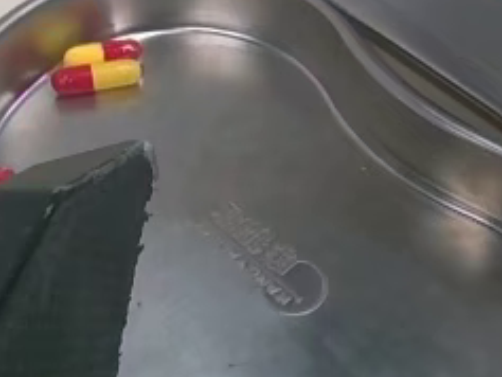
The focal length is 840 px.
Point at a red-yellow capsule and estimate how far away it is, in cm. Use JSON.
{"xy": [113, 75], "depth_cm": 22.5}
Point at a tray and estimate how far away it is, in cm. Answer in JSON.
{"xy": [361, 272], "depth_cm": 19.3}
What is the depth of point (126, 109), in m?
0.222
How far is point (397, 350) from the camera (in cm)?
17.9
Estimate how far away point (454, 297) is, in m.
0.188
